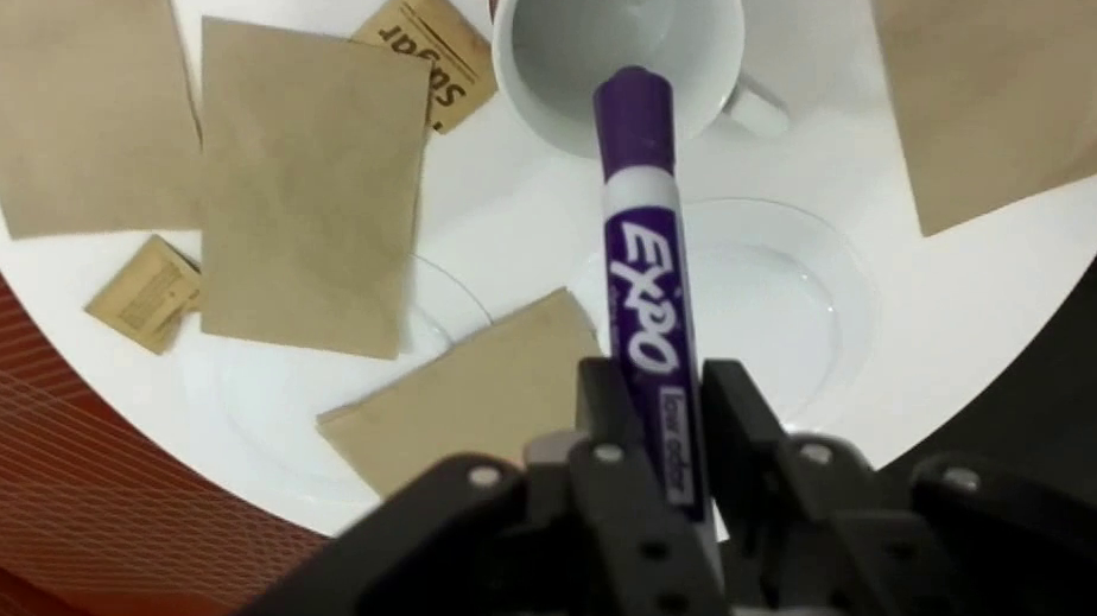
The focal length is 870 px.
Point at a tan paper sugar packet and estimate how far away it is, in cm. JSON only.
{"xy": [445, 59], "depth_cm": 40.4}
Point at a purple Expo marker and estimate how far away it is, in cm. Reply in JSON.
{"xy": [642, 247], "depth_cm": 16.9}
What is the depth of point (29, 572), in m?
0.967
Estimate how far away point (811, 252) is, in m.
0.465
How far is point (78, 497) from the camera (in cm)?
91.1
